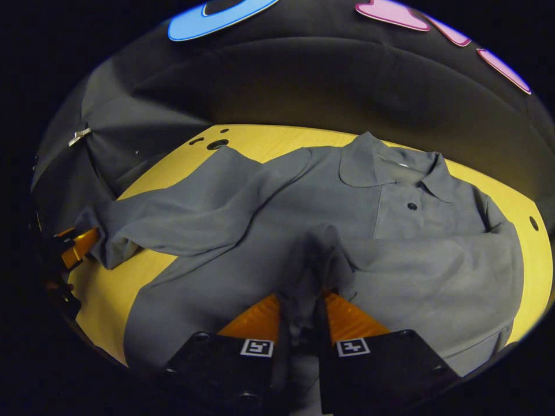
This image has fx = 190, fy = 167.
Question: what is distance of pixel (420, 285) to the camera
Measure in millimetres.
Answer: 128 millimetres

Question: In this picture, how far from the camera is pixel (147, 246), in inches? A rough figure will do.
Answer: 8 inches

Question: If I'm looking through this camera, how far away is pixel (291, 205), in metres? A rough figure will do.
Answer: 0.23 metres

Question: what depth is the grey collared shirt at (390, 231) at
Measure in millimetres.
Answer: 179 millimetres

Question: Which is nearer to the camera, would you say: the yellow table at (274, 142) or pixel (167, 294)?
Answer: pixel (167, 294)

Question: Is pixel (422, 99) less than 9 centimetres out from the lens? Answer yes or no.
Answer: no

